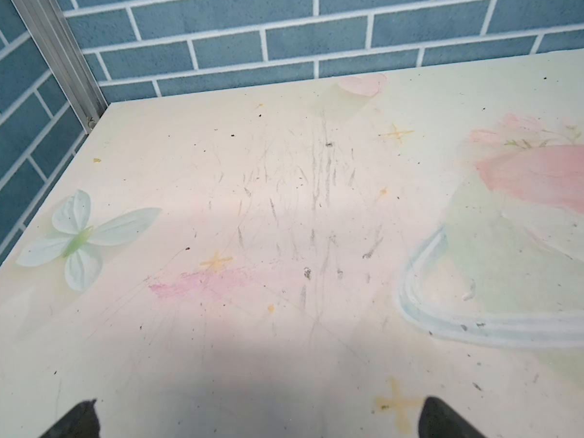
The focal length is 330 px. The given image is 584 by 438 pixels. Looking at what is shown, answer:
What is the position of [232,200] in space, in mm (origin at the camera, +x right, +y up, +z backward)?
(-51, 14, -266)

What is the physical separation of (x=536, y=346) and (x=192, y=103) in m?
0.364

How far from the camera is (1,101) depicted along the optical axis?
30.8 centimetres

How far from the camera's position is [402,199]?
0.253 meters

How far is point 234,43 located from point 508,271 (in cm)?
34.9

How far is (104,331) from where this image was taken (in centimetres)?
19.9

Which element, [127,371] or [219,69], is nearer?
[127,371]

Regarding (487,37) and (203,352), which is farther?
(487,37)

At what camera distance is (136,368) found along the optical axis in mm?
183

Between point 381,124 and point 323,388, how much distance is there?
0.230m

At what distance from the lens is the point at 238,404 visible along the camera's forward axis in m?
0.168

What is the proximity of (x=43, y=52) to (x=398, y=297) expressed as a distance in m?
0.458

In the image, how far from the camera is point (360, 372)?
0.176m

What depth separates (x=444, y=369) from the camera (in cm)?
17.5

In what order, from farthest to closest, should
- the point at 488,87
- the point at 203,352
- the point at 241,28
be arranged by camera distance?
the point at 241,28, the point at 488,87, the point at 203,352

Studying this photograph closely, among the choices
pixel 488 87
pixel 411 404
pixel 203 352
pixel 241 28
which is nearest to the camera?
pixel 411 404

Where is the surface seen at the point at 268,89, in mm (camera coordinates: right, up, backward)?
(-30, 142, -378)

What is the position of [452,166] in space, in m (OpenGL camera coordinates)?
(0.125, 0.039, -0.271)

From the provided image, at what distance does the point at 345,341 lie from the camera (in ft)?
0.613

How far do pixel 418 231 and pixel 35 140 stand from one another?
1.346 ft

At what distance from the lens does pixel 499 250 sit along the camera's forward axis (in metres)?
0.219

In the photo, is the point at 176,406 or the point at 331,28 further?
the point at 331,28

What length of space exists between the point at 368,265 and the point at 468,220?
7.8cm
